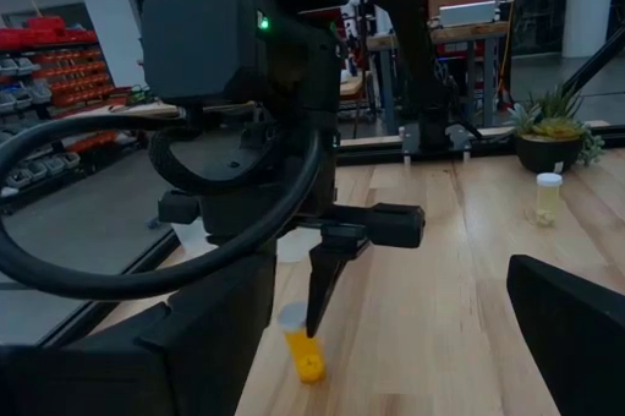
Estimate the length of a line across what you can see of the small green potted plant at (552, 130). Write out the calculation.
Real size ≈ 12.2 cm
Endpoints: (539, 98), (568, 168)
Apparent size = √((568 − 539)² + (168 − 98)²) = 76 px
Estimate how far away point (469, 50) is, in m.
2.146
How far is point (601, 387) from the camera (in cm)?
7.3
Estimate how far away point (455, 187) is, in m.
0.612
